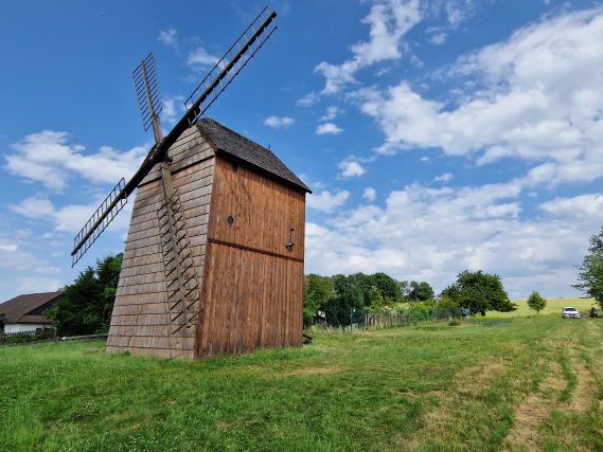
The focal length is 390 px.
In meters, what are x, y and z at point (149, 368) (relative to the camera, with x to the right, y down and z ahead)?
(-4.87, 4.60, 12.58)

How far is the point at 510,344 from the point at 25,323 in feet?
177

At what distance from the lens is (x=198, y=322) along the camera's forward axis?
14534mm

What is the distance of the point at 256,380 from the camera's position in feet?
32.4

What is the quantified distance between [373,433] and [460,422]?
1.42 meters

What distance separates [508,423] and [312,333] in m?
25.2

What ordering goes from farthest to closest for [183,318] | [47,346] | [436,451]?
1. [47,346]
2. [183,318]
3. [436,451]

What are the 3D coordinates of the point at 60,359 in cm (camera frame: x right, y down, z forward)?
(-898, 498, 1469)

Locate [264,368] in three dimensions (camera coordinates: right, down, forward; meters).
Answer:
(-1.17, 4.52, 12.31)

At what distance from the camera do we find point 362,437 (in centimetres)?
572

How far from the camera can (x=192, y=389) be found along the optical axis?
892cm

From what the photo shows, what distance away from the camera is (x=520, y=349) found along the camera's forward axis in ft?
50.1

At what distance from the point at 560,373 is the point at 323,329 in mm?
25530

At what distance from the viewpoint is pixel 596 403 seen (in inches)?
278

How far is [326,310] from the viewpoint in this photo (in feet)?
126

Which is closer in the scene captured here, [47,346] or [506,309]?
[47,346]

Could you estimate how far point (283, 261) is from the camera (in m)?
18.6

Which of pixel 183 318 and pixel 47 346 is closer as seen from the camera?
pixel 183 318

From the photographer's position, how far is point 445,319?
5025 cm

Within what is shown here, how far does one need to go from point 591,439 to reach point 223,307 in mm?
12386

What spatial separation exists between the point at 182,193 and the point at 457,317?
1826 inches

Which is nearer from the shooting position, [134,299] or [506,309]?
[134,299]

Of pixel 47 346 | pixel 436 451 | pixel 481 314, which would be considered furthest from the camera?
pixel 481 314
